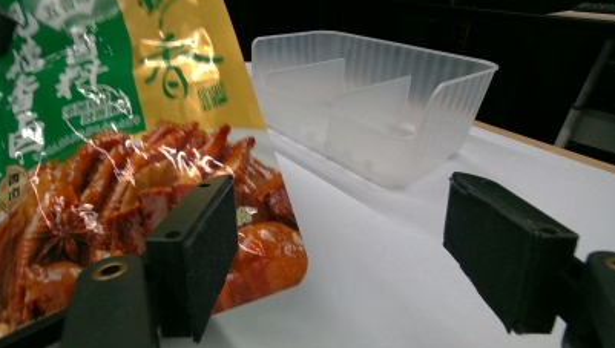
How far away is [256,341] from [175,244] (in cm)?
12.6

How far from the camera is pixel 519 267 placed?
0.07m

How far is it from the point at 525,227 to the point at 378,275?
0.15m

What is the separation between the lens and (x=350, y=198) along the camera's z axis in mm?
275

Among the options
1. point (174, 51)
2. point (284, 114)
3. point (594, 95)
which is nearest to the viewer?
point (174, 51)

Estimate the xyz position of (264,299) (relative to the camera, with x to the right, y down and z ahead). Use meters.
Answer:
(-0.024, 0.071, 0.188)

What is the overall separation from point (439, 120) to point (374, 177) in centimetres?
7.1

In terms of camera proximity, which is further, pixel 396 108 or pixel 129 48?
pixel 396 108

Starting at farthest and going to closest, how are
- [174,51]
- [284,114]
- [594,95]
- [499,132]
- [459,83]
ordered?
[594,95], [499,132], [284,114], [459,83], [174,51]

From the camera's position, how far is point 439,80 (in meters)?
0.35

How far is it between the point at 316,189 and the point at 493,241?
0.688 ft

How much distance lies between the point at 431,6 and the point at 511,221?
129.1 centimetres

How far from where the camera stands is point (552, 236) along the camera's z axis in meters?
0.06

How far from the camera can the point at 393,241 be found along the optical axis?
232 millimetres

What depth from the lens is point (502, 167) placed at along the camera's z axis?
330 millimetres

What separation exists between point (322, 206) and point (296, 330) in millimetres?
110

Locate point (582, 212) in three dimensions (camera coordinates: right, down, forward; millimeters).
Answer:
(226, 31, 269)

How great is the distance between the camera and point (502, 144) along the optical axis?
0.37 m

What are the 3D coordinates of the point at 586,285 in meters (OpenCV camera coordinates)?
(0.052, 0.021, 0.061)

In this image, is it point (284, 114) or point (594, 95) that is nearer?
point (284, 114)

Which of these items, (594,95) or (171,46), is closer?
(171,46)

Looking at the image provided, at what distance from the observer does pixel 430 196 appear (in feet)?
0.92

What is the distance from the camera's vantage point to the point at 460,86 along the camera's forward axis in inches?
10.12
